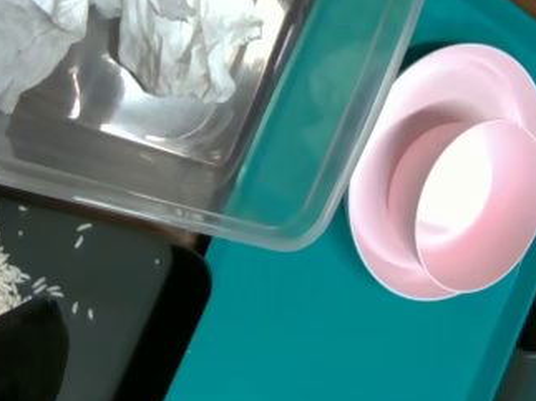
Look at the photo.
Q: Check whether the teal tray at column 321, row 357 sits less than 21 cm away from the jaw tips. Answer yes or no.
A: No
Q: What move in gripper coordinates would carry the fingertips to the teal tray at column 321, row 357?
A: Left: 0.3 cm, down: 23.2 cm and forward: 20.0 cm
